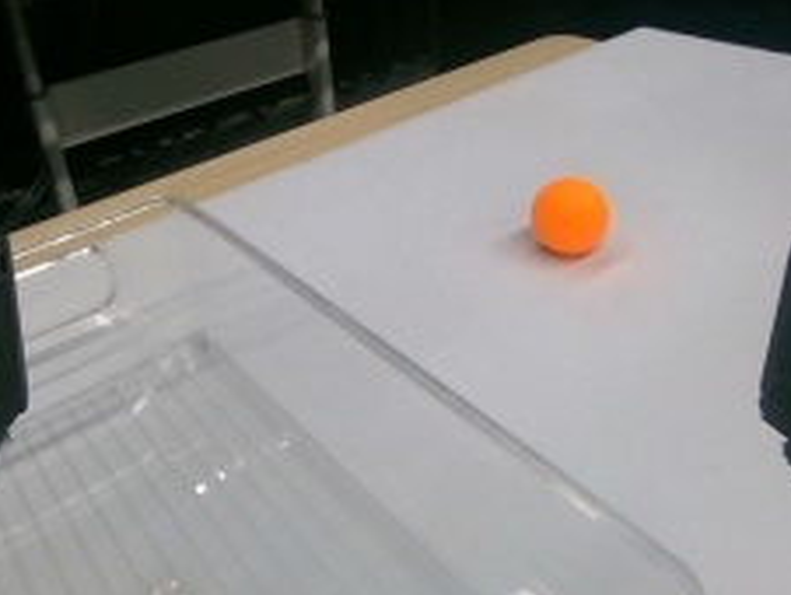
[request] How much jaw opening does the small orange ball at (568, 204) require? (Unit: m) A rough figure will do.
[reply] approx. 0.04 m
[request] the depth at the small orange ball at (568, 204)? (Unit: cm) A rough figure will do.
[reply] approx. 39 cm
